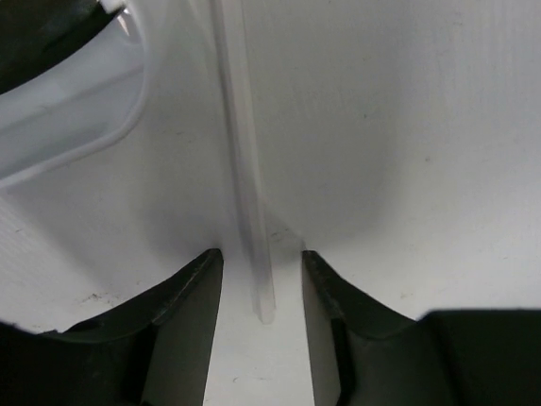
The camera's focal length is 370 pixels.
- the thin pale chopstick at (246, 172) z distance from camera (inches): 5.0
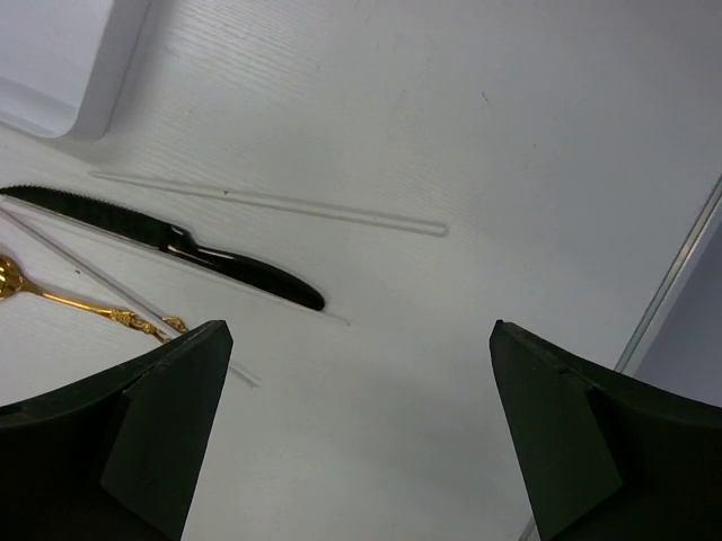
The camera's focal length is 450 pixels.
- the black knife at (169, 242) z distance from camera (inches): 11.3
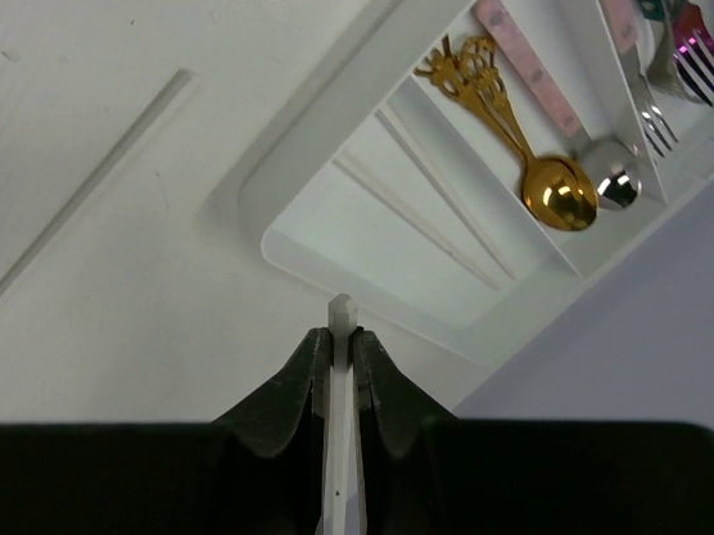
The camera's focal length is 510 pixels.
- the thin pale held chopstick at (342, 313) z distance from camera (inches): 5.3
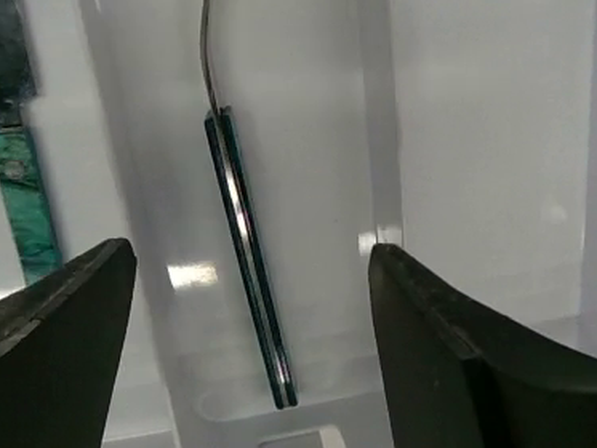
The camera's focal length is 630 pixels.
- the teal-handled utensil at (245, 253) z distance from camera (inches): 8.2
